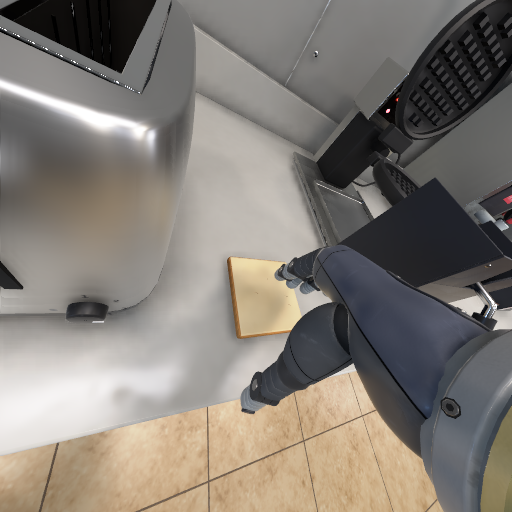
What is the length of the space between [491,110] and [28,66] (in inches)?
38.96

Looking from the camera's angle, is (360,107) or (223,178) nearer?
(223,178)

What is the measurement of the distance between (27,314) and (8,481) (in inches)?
38.65

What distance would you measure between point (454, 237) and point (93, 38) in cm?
38.3

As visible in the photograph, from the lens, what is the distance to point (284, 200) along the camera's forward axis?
1.399 ft

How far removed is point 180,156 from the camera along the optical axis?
9.2 cm

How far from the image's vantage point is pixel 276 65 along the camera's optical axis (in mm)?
471

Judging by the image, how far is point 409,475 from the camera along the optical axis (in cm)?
126.3

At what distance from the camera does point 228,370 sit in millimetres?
204

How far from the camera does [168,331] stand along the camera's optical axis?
0.20 metres

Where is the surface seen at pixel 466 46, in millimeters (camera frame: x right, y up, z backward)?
(348, 346, -325)

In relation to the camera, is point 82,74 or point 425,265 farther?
point 425,265

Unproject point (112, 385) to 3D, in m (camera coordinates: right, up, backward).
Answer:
(-0.115, -0.104, -0.158)

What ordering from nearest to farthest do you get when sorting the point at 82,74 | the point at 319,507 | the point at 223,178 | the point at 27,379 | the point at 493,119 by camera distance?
the point at 82,74 < the point at 27,379 < the point at 223,178 < the point at 493,119 < the point at 319,507

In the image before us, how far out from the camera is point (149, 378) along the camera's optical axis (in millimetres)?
171

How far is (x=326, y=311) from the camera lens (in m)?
0.09

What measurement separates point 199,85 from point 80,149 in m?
0.55

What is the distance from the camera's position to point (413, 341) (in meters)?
0.06

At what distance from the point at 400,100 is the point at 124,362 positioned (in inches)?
22.77

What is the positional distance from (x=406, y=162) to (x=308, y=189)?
1.928ft

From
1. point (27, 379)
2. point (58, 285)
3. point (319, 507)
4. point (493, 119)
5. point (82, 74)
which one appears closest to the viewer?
point (82, 74)

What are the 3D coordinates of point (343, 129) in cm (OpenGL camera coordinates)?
(23.0, 33.2, -51.7)

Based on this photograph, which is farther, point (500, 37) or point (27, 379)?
point (500, 37)
